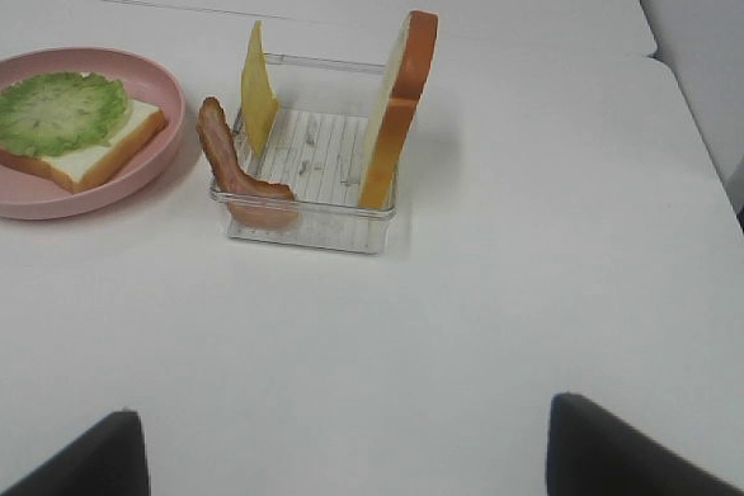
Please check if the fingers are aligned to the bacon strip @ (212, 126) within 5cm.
No
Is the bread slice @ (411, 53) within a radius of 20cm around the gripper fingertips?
No
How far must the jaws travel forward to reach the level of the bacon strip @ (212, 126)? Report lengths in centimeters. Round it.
Around 35cm
